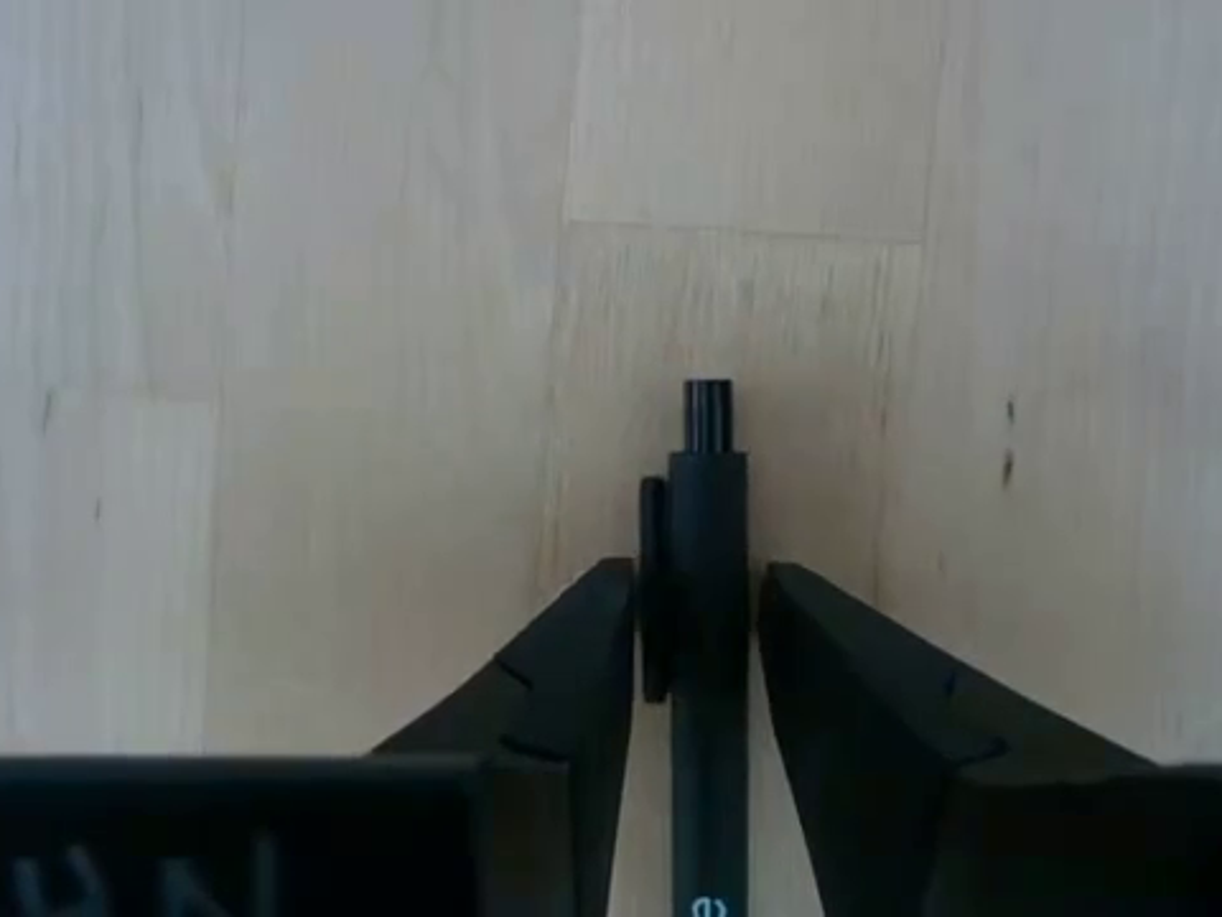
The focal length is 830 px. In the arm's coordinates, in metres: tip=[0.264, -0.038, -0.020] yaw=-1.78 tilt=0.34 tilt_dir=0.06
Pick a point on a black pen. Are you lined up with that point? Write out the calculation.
Black pen: at (709, 635)
Where the gripper would land: (699, 609)
Offset right in the image ~ 0.001 m
Offset up in the image ~ 0.000 m
Image right, in the arm's axes = (cos(yaw), sin(yaw)) = (cos(-1.78), sin(-1.78)) = (-0.208, -0.978)
Image up, in the arm's axes = (-sin(yaw), cos(yaw)) = (0.978, -0.208)
Move = offset right * image right + offset up * image up = 0.001 * (-0.208, -0.978) + 0.000 * (0.978, -0.208) = (0.000, -0.001) m
Goal = tip + move = (0.264, -0.038) + (0.000, -0.001) = (0.264, -0.039) m
Length of the move = sqrt(0.000**2 + (-0.001)**2) = 0.001 m
Lined up (within 0.02 m)? 0.001 < 0.02, so yes
